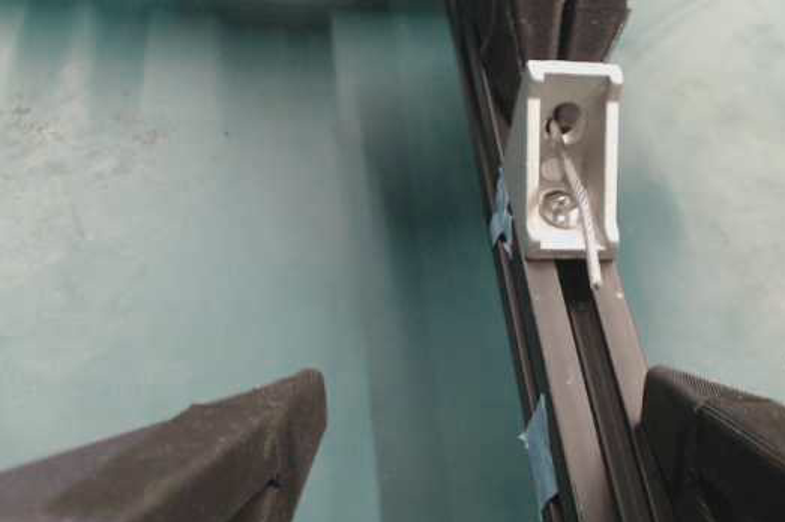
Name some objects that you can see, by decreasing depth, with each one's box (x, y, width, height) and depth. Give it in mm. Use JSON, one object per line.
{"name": "blue tape piece", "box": [489, 168, 24, 87], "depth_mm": 206}
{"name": "white metal bracket", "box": [504, 60, 119, 226], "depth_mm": 198}
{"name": "blue tape piece", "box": [521, 396, 37, 116], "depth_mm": 176}

